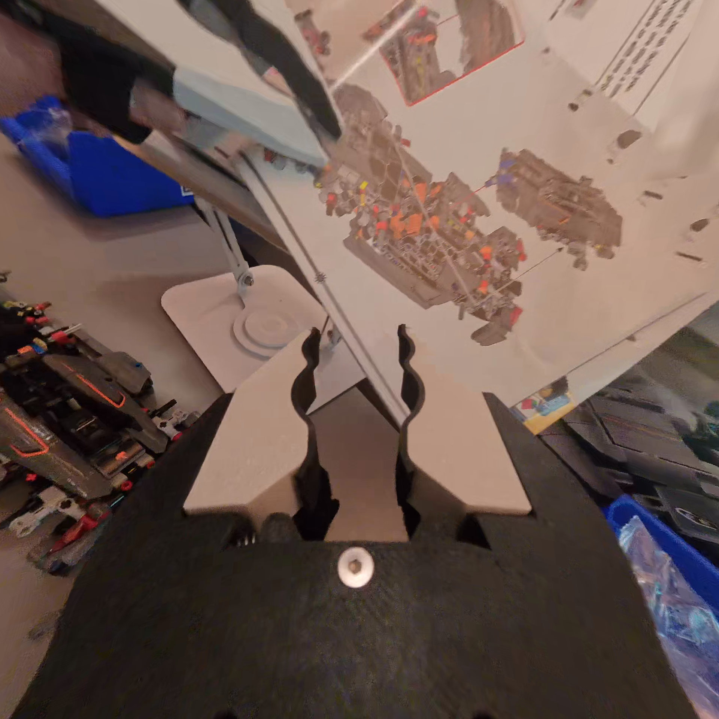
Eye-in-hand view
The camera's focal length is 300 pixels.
Measure how much further back point column 609, row 9 is relative to point column 355, row 124. (in cm)
Answer: around 2.7 cm
What's the camera's distance to point column 413, row 652 (cm)?
Answer: around 4.1 cm
Do you think point column 595, row 97 or point column 5, row 169 is closer to the camera?
Answer: point column 595, row 97
Report the depth value at point column 202, row 137. (in cm)
Answer: around 14.5 cm
Point column 5, row 169 from point column 699, row 386, distance (cm)?
Answer: around 78.1 cm
I want to know how far point column 699, row 386 is from the camera. (in cm)
Answer: around 20.0 cm
